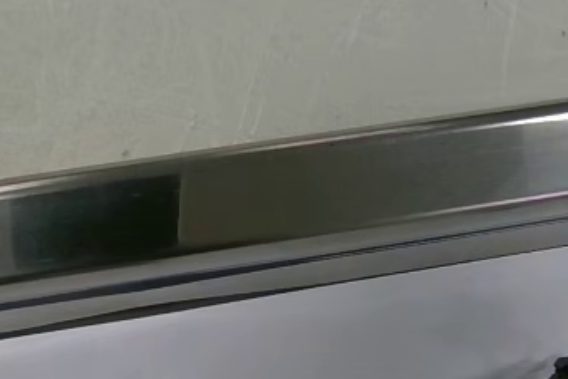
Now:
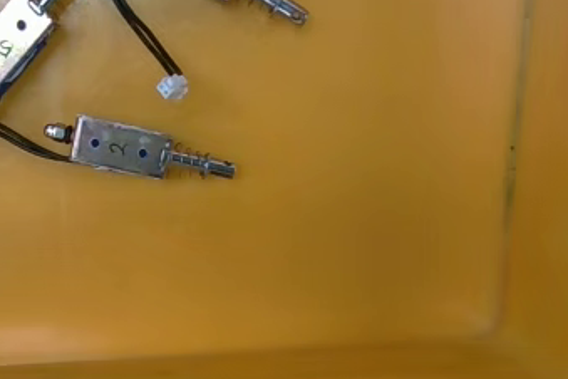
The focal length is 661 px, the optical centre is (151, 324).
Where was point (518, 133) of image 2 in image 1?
out of view
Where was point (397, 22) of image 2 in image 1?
out of view
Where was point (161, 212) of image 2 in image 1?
out of view
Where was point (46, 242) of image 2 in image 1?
out of view
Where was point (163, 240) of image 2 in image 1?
out of view
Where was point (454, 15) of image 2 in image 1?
out of view
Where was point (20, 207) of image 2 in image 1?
out of view
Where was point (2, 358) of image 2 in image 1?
out of view
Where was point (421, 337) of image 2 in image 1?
out of view
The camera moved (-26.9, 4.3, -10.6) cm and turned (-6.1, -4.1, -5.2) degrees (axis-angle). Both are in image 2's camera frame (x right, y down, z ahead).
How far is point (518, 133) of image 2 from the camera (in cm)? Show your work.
Same point in image 1: out of view, so can't triangulate
Depth by eye ≈ 21.6 cm
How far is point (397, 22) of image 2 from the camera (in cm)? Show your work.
Same point in image 1: out of view, so can't triangulate
Depth by eye ≈ 20.5 cm
